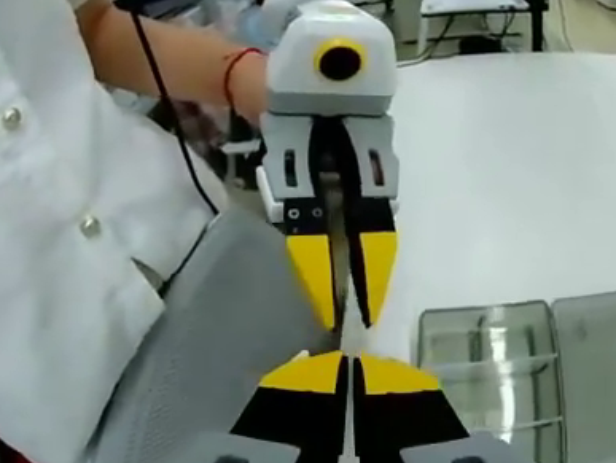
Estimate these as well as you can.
Looking through the camera, the spot at <508, 355> is about 25.2 centimeters away.
The distance separating the spot at <306, 349> and the spot at <366, 304> is roughly 18.1 centimeters.
Between the spot at <306, 349> and the spot at <510, 338>, the one that lies farther from the camera is the spot at <306, 349>.
Depth-wise, the spot at <612, 37> exceeds the spot at <366, 304> by 157.9 centimeters.
The real-world distance between the spot at <510, 338> and the spot at <508, 355> is approximately 1.8 centimeters.
Relative to the camera, the spot at <572, 34> sits at a depth of 192.5 centimeters.
